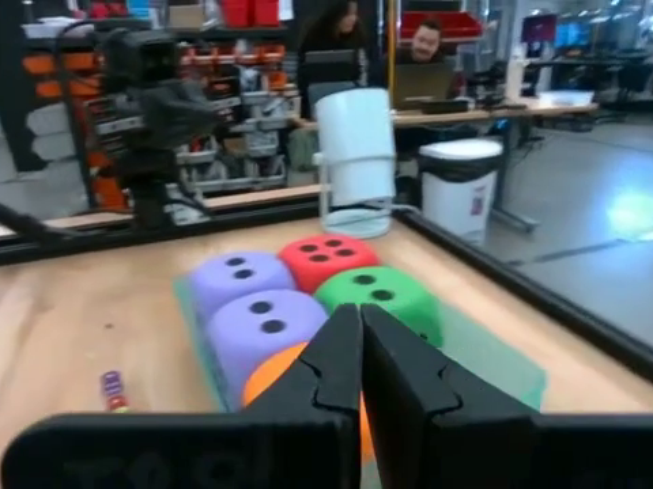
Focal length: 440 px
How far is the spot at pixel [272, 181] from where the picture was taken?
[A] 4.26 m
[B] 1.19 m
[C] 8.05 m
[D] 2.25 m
D

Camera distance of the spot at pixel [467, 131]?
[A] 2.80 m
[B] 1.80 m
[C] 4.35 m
A

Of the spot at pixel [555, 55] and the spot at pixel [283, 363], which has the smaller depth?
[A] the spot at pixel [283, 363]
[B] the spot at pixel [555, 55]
A

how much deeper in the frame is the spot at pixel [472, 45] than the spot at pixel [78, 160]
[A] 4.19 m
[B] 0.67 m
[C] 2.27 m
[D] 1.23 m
D

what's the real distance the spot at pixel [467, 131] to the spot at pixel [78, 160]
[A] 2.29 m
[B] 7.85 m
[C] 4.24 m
A

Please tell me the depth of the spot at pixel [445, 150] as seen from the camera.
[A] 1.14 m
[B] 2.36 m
B

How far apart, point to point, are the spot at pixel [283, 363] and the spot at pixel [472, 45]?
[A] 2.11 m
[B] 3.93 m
B

